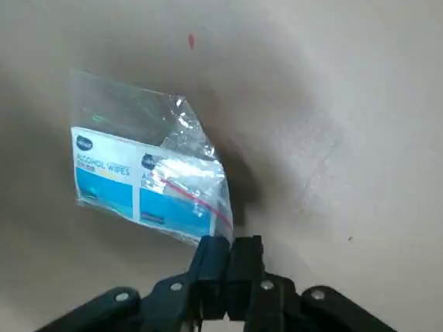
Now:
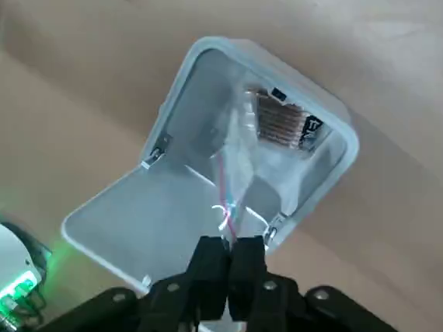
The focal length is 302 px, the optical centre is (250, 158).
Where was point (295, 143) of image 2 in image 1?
out of view
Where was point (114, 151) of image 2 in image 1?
out of view
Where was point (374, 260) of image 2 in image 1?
out of view
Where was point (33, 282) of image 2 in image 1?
out of view
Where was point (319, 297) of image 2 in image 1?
on the gripper
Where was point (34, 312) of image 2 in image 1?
out of view
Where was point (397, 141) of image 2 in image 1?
out of view
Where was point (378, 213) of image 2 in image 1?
out of view
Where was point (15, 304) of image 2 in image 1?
out of view
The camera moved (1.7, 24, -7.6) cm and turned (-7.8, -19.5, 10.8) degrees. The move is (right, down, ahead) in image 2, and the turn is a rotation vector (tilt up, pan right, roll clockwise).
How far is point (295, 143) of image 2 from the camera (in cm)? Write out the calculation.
In image 1: out of view, so can't triangulate
Depth ≈ 33.5 cm
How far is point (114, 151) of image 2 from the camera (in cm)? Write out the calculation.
In image 1: out of view, so can't triangulate
Depth ≈ 42.3 cm
